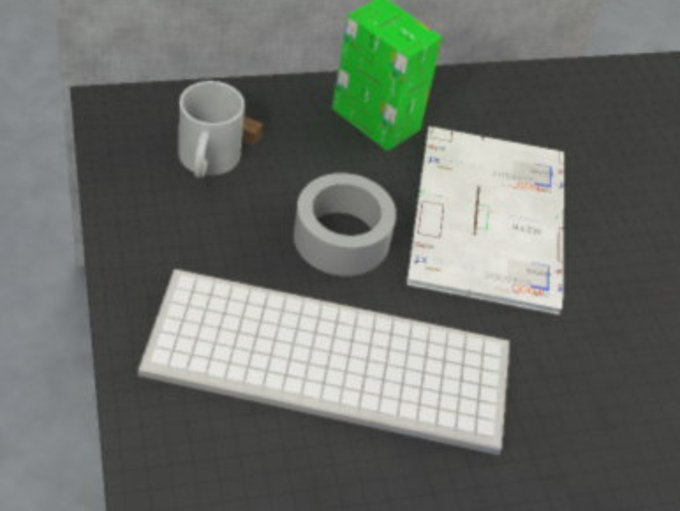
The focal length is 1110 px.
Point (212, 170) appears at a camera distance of 4.2 ft.
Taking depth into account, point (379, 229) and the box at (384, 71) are 0.7 ft apart.
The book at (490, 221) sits 4.2 ft from the camera.
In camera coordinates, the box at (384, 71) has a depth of 4.2 ft.
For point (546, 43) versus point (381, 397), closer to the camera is point (381, 397).
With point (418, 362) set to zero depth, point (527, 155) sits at 0.7 ft.
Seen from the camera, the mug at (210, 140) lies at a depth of 4.0 ft.
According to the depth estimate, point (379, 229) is 3.9 ft from the camera.
